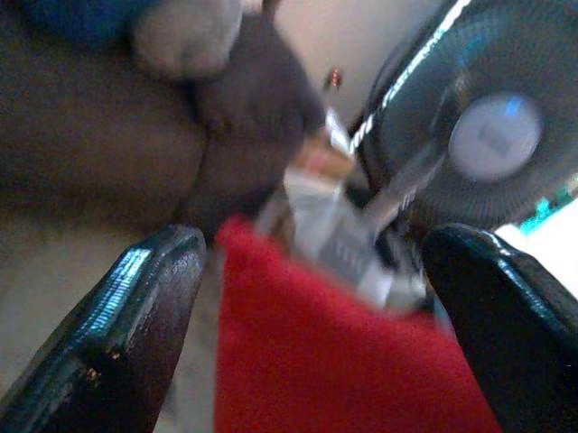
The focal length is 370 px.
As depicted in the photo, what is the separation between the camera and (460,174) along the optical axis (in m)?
0.55

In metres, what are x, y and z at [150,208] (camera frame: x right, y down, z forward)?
(-0.342, -0.015, 0.882)

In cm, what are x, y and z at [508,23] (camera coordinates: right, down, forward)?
(30.0, -26.5, 49.7)

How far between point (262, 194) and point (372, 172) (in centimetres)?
38.6

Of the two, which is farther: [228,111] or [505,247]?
[228,111]

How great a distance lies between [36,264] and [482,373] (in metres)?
1.00

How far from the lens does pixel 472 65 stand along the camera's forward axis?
51.9 cm

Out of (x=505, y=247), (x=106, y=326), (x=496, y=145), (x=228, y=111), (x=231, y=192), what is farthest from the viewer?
(x=231, y=192)

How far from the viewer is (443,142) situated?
0.52 meters

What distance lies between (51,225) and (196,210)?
1.207 ft

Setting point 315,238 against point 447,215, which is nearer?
point 447,215

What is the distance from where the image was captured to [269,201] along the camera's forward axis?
96.3cm

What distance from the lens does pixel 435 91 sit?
1.786ft

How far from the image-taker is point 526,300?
0.07 m

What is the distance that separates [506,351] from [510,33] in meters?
0.58

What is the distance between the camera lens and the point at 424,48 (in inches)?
20.83

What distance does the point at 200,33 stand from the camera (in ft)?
2.31

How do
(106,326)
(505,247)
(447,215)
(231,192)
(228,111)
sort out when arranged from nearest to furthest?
1. (106,326)
2. (505,247)
3. (447,215)
4. (228,111)
5. (231,192)

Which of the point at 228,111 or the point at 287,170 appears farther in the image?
the point at 287,170

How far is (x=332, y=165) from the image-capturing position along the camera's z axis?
104.0 centimetres

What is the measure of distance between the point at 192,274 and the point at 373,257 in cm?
73.8

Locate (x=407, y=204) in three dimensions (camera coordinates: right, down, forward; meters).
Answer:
(0.202, -0.018, 0.629)

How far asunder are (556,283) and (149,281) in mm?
76
